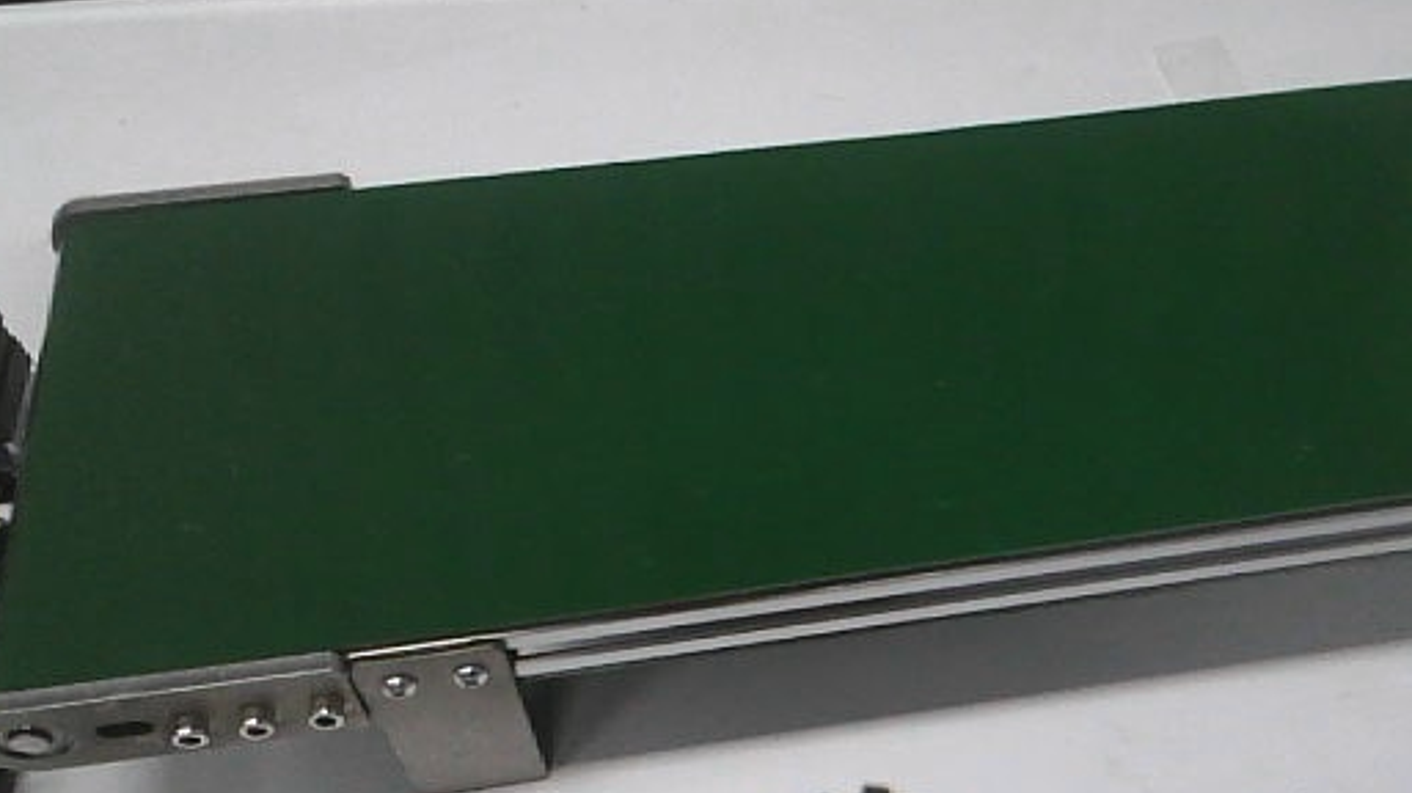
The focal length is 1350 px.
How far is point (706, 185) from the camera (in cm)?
38.2
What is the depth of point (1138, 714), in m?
0.375
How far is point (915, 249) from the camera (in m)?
0.370
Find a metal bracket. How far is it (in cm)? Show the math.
Position in the image: (444, 700)
Endpoints: (378, 726), (522, 704)
Size in the image = sqrt((522 - 378)^2 + (726 - 704)^2) = 146 px
True size: about 3.4 cm
Depth = focal length * true size / size in the image = 1350 * 3.4 / 146 = 31.4 cm
